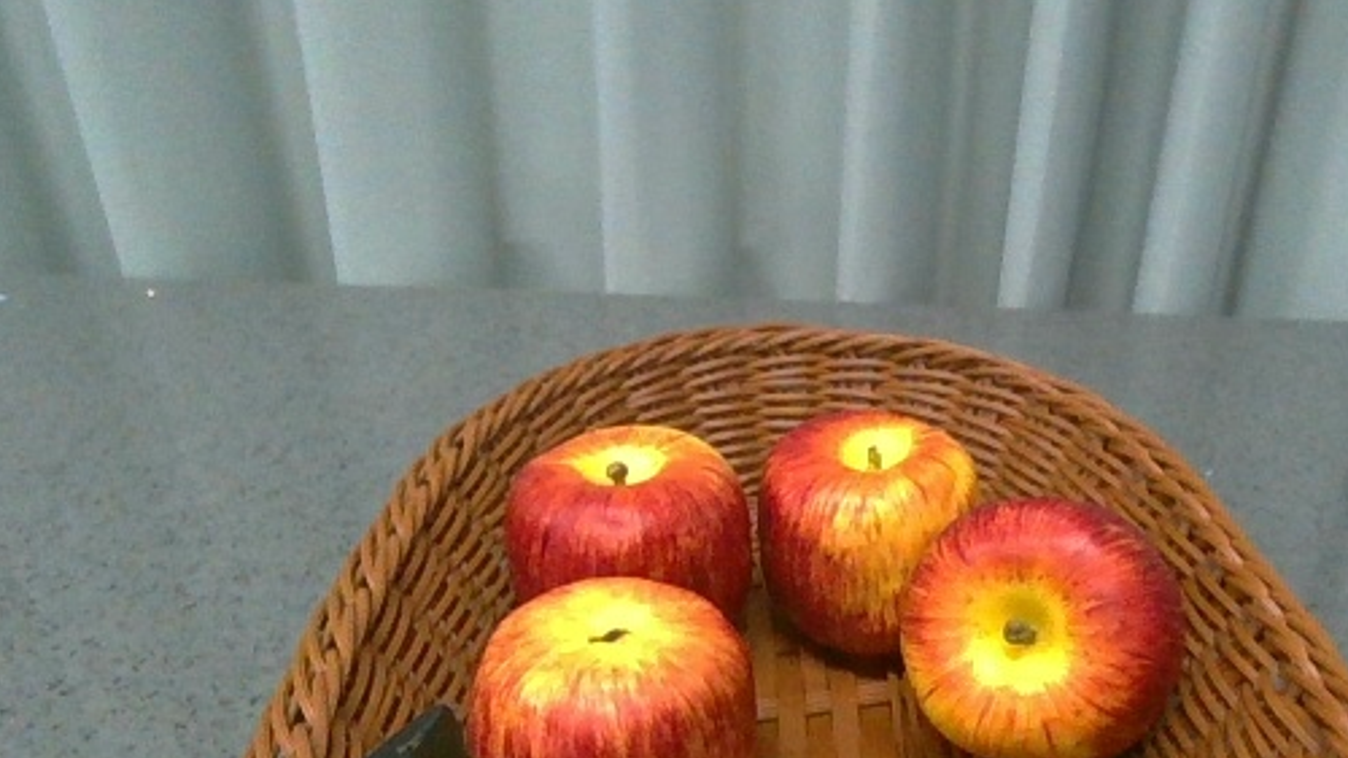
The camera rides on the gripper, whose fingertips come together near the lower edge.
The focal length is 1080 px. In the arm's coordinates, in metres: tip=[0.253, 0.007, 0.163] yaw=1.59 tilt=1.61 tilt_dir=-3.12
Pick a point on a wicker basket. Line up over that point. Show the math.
Wicker basket: at (1233, 619)
Where the gripper would land: below the image
Error right in the image ≈ 0.108 m
Error up in the image ≈ 0.155 m
Image right, in the arm's axes = (cos(yaw), sin(yaw)) = (cos(1.59), sin(1.59)) = (-0.019, 1.000)
Image up, in the arm's axes = (-sin(yaw), cos(yaw)) = (-1.000, -0.019)
Move = error right × image right + error up × image up = 0.108 × (-0.019, 1.000) + 0.155 × (-1.000, -0.019) = (-0.157, 0.105) m
New position = tip + move = (0.253, 0.007) + (-0.157, 0.105) = (0.096, 0.112) m
Length of the move = √((-0.157)² + 0.105²) = 0.189 m
Lined up already (within 0.02 m)? 0.189 ≥ 0.02, so no
